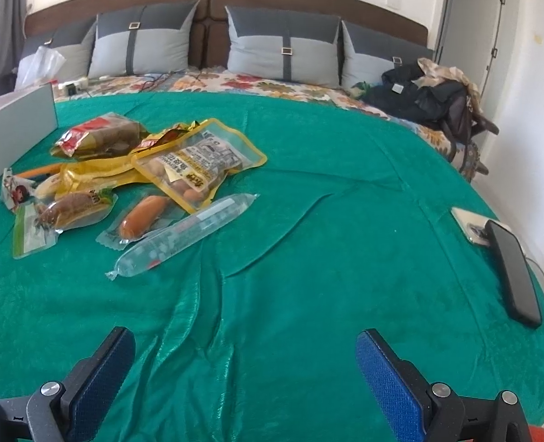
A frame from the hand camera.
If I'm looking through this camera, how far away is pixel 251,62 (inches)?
47.0 in.

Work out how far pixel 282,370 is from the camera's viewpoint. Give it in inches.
6.1 in.

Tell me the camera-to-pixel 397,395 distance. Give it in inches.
2.7 in.

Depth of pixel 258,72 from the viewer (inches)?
47.7 in.

